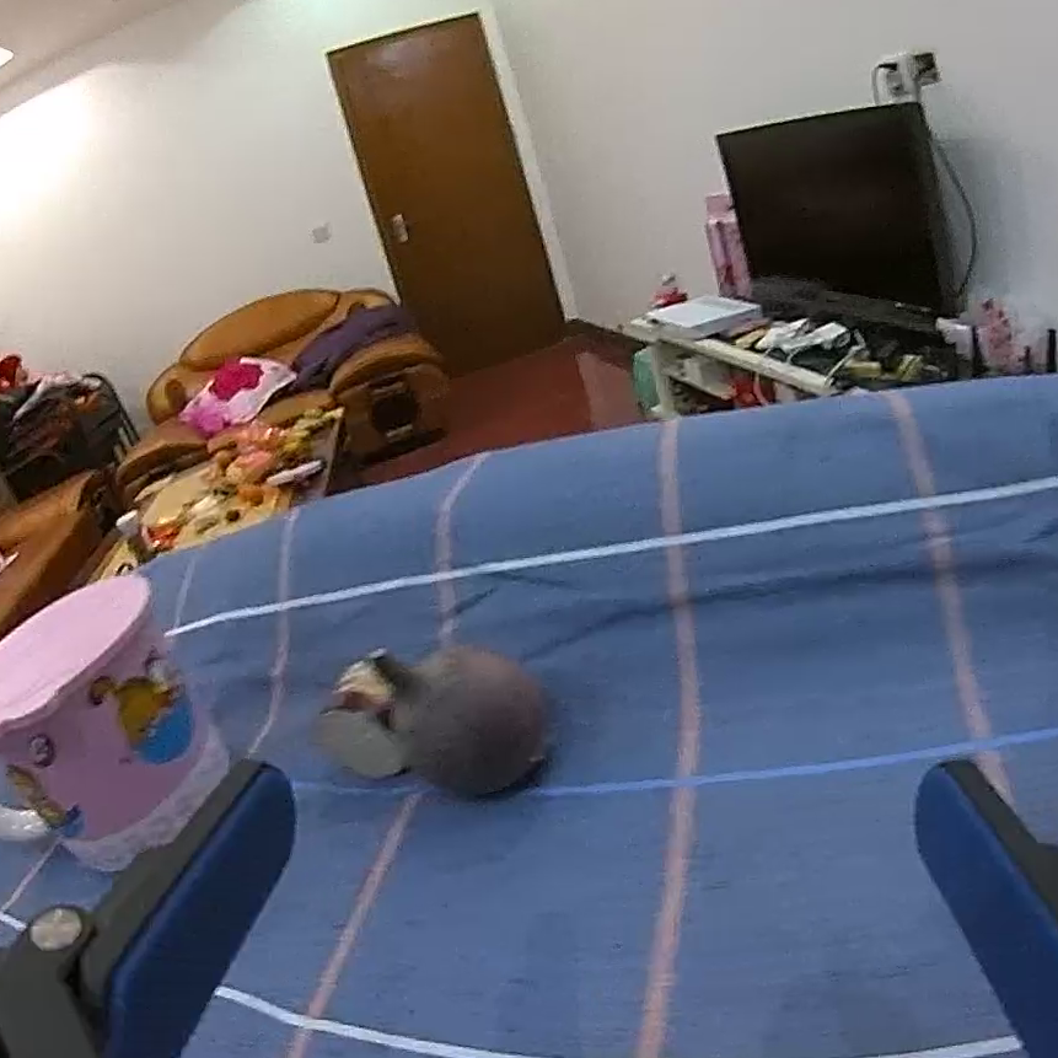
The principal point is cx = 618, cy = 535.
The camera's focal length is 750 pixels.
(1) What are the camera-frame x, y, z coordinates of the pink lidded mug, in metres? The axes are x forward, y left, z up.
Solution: 0.205, 0.177, -0.058
